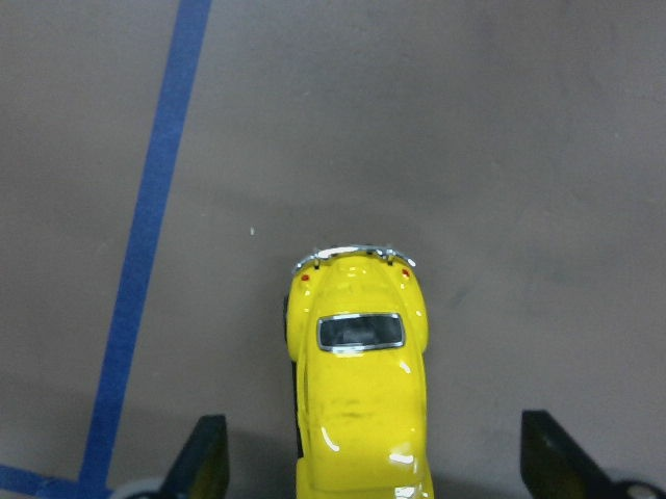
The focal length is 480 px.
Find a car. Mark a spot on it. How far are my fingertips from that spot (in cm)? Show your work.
Where the fingertips would meet: pixel (371, 427), depth ≈ 16.0 cm
Car: pixel (355, 306), depth ≈ 14.5 cm
Ahead = object depth − fingertip depth = 14.5 − 16.0 = -1.5 cm
Right of the fingertips ≈ -0.6 cm
Down from the fingertips ≈ -4.2 cm
Straight-line distance = √(ahead² + right² + down²) = √((-1.5)² + (-0.6)² + (-4.2)²) = 4.5 cm
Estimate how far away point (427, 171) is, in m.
0.171
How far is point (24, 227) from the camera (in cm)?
16.9
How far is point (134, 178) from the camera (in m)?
0.168
